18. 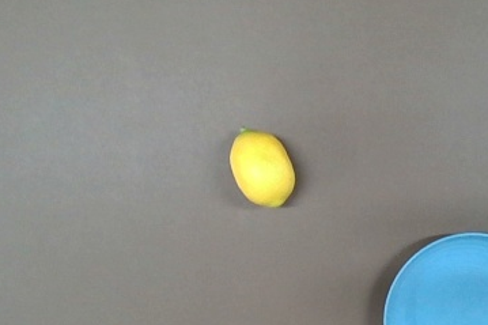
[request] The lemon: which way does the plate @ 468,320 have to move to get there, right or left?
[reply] Left
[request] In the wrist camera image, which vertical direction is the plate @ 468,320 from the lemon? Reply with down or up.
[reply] Down
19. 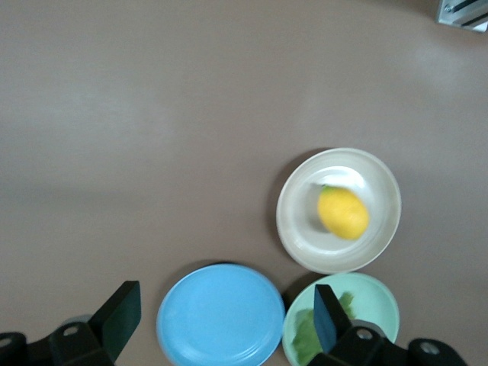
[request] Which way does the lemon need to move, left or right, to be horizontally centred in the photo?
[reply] Left
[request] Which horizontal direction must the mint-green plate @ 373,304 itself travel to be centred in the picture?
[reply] Left
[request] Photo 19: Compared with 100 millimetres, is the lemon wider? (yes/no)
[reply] No
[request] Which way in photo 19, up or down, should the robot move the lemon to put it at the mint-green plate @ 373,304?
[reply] Down
